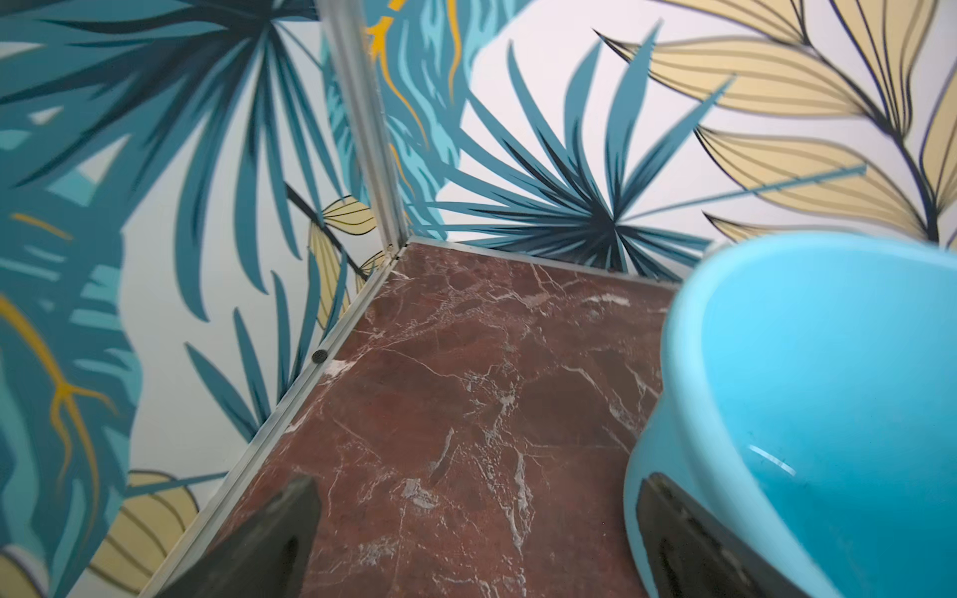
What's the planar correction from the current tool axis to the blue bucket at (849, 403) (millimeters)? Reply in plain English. To line the gripper up with the blue bucket at (849, 403) in its own frame, it should move 254 mm right and 75 mm down.
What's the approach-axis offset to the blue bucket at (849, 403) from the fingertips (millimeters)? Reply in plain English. The gripper's remaining advance to be level with the blue bucket at (849, 403) is 110 mm.
